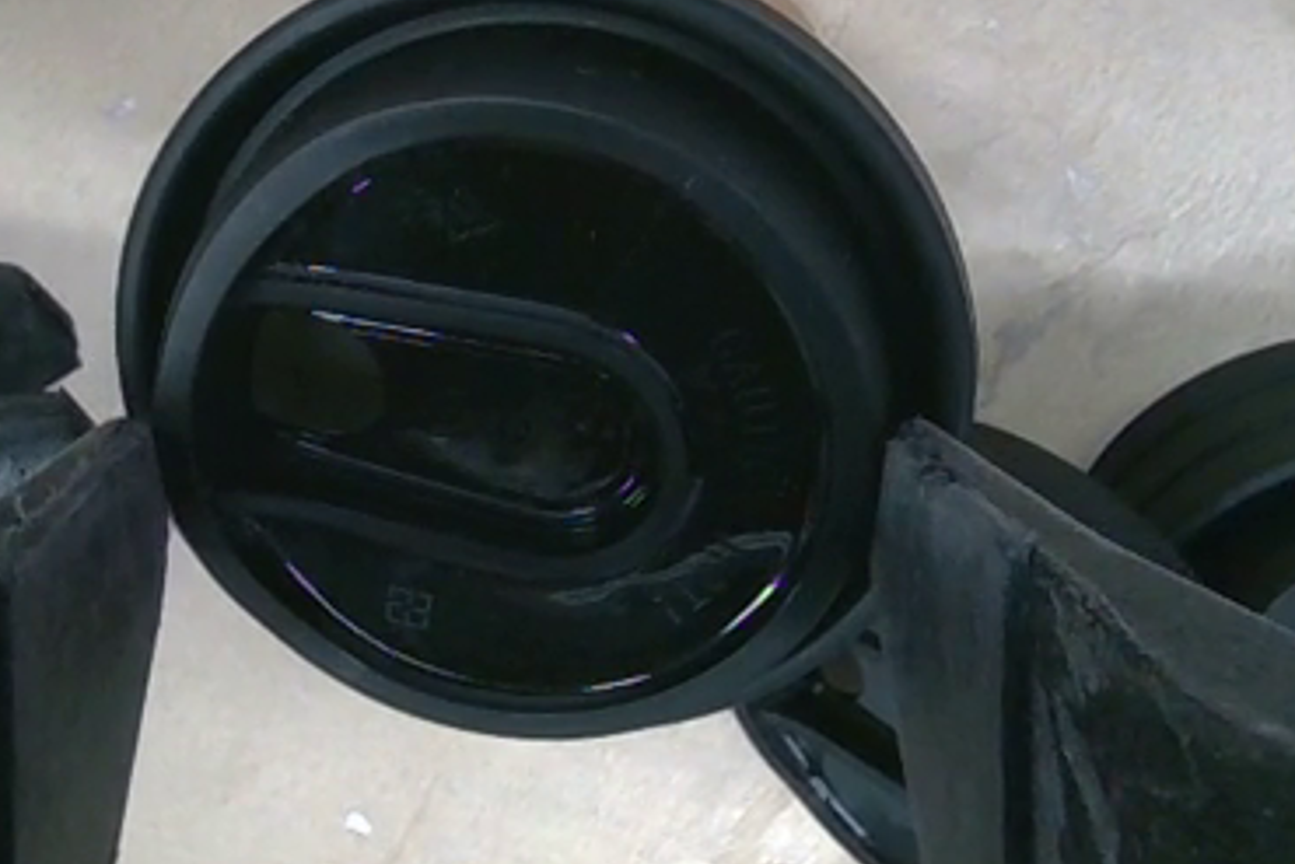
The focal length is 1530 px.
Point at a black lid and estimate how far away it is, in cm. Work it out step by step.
Position in the image: (544, 316)
Edges: (169, 149), (874, 501)
Size in pixels = sqrt((874 - 169)**2 + (501 - 149)**2) = 788 px
Real size ~ 7.6 cm
Distance = focal length * real size / size in pixels = 1530 * 7.6 / 788 = 14.8 cm
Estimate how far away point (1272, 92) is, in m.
0.222
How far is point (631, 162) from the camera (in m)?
0.134
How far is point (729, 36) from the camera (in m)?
0.139
